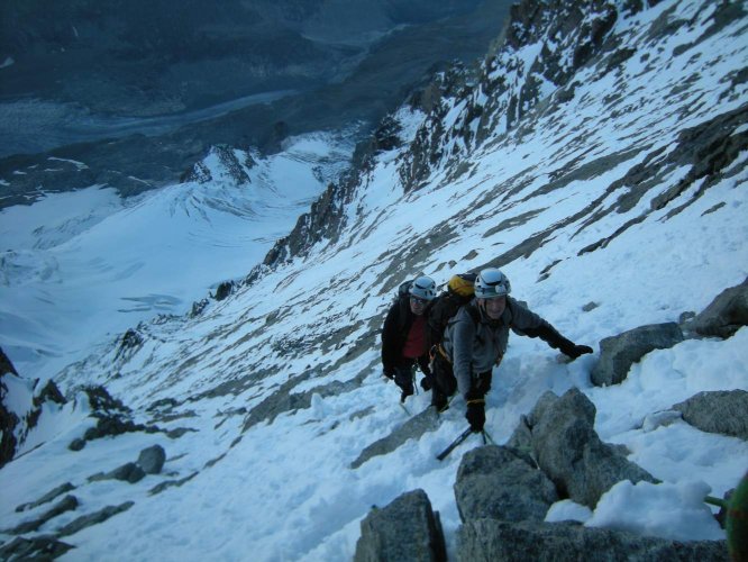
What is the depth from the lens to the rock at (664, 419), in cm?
429.1
